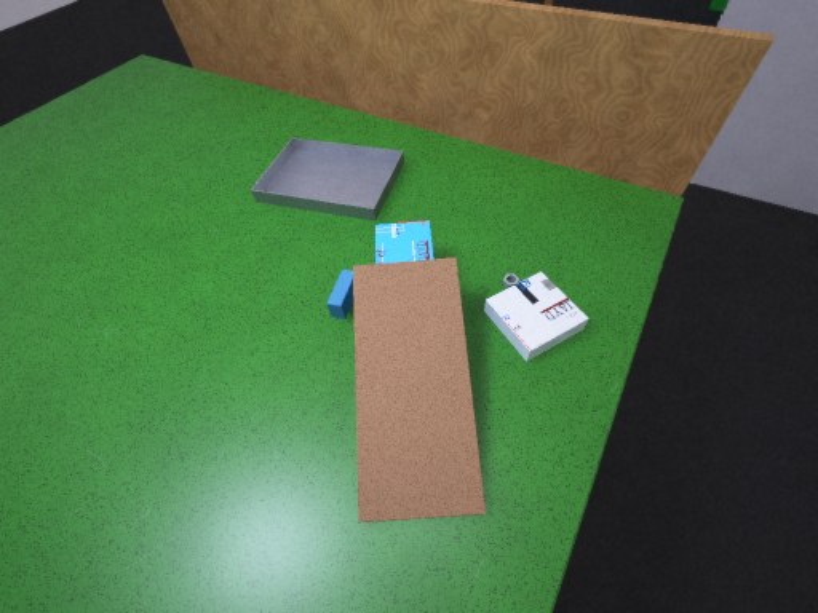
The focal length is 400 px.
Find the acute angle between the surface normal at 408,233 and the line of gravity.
approximately 0°

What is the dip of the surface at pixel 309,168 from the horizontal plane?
approximately 0°

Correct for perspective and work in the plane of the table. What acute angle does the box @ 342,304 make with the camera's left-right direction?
approximately 75°

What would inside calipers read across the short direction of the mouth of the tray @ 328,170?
approximately 5.1 inches

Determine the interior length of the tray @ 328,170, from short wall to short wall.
approximately 7.3 inches

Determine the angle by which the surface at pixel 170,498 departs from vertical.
approximately 90°

